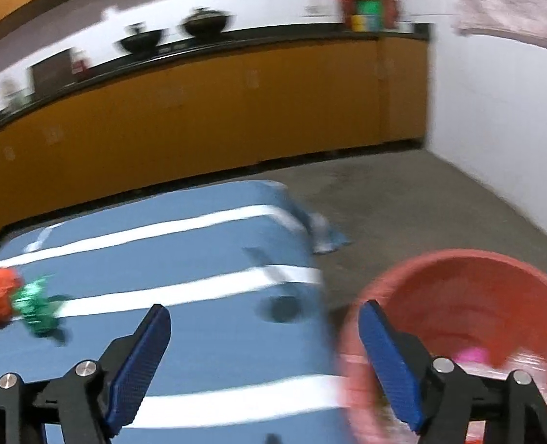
Work out which of the spot at <200, 130> and the spot at <490, 265> is closer to the camera.
=> the spot at <490, 265>
What distance is the spot at <262, 214> from the camera at?
=> 0.40 metres
Camera distance of the spot at <411, 86>?
=> 1.58 metres
I'd like to know the distance between the spot at <411, 86> and the spot at <227, 32>.
=> 1.24 metres
So how far away from us is the spot at <227, 32> in this picture?
=> 1.71 metres
Work out which of the spot at <88, 100> and the spot at <197, 225> is closer to the camera.
=> the spot at <197, 225>
